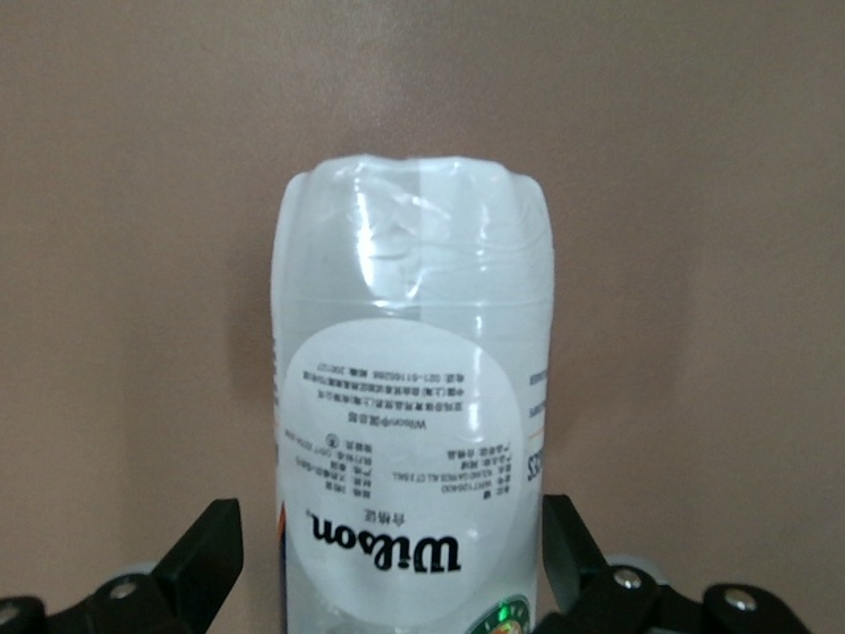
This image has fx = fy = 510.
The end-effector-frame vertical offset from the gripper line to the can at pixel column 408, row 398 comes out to 0.049 m up.
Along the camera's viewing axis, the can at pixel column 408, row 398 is 0.110 m out.
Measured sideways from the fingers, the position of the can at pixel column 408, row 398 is 0.007 m right.
